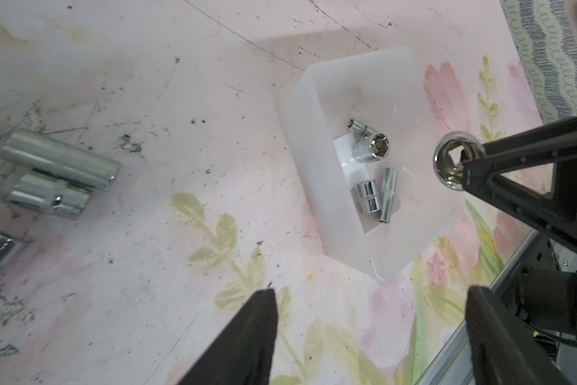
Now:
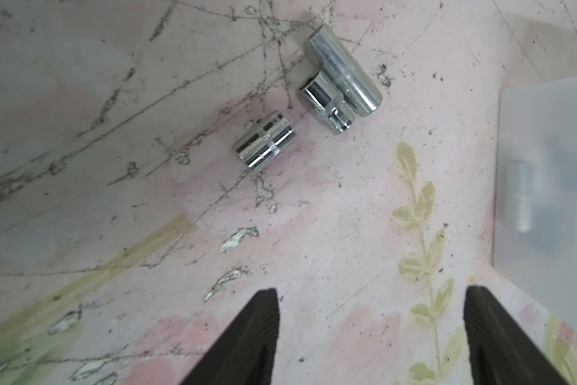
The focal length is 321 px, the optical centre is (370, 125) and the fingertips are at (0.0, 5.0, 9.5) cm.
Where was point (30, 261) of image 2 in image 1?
out of view
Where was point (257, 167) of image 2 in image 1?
out of view
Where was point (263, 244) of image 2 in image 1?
[27, 356]
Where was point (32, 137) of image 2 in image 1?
out of view
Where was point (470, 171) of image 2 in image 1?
[270, 185]
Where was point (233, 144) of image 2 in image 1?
out of view
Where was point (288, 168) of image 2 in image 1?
[35, 272]
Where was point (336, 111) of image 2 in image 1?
[60, 199]
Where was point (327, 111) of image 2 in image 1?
[50, 203]
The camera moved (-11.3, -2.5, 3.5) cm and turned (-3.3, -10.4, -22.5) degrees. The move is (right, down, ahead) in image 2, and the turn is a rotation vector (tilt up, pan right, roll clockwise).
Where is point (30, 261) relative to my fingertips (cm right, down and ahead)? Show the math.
Match in image 1: out of view, so can't triangulate
Depth ≈ 11.8 cm
Right of the camera ≈ -12.5 cm
Down from the camera ≈ 4.7 cm
From the fingertips = (right, down, depth) − fingertips = (-12.5, 4.7, 11.8) − (0.0, 5.0, 9.5) = (-12.5, -0.3, 2.3) cm
Would closing now pinch that exact spot? no
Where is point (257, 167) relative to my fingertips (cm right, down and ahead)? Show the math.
Match in image 1: out of view, so can't triangulate
Depth ≈ 15.7 cm
Right of the camera = (x − centre x) × depth / focal length = (257 − 370) × 15.7 / 321 = -5.5 cm
Down from the camera = (y − centre y) × depth / focal length = (167 − 125) × 15.7 / 321 = 2.1 cm
From the fingertips = (right, down, depth) − fingertips = (-5.5, 2.1, 15.7) − (0.0, 5.0, 9.5) = (-5.5, -2.9, 6.2) cm
Would closing now pinch that exact spot? no
